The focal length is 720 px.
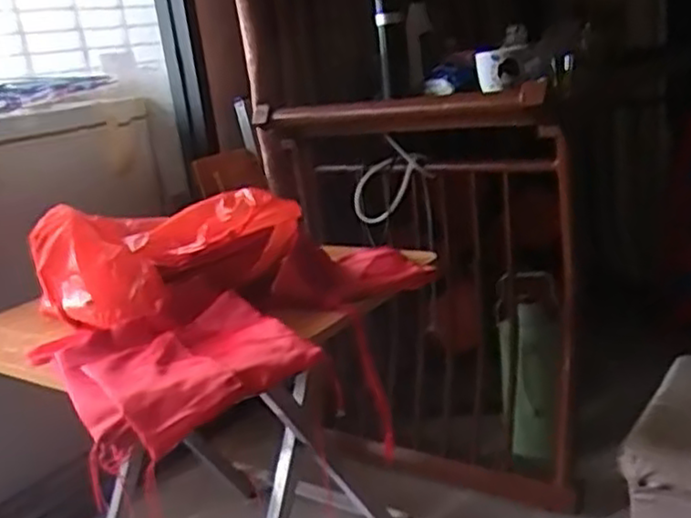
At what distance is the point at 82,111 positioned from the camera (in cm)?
177.1

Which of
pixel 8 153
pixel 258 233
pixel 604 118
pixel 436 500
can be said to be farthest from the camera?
pixel 604 118

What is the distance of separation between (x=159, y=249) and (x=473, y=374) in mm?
934

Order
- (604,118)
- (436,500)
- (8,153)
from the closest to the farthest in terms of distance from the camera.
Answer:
(436,500)
(8,153)
(604,118)

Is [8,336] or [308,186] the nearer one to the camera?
[8,336]

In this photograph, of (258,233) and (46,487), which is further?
(46,487)

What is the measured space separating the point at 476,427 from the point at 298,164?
2.339ft

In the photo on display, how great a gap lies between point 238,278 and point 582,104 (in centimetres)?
135.1

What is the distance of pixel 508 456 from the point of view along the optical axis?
4.826 ft

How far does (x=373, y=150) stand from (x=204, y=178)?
0.453 metres

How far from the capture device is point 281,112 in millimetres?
1473

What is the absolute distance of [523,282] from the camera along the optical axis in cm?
146.7

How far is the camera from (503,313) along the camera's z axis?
4.869 feet

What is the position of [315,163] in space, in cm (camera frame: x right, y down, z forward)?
(-6.5, -20.8, 157.0)

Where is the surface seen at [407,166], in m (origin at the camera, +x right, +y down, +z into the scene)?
(0.126, -0.189, 1.475)

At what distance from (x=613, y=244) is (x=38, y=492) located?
1573 mm

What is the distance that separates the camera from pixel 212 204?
1.071m

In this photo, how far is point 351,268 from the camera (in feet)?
3.749

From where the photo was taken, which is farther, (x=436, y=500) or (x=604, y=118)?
(x=604, y=118)

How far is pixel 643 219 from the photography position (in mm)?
2207

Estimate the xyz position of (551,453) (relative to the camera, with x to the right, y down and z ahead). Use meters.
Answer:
(0.406, 0.383, 1.416)

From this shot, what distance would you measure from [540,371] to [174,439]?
3.071 feet

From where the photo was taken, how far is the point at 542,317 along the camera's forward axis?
1.469 metres
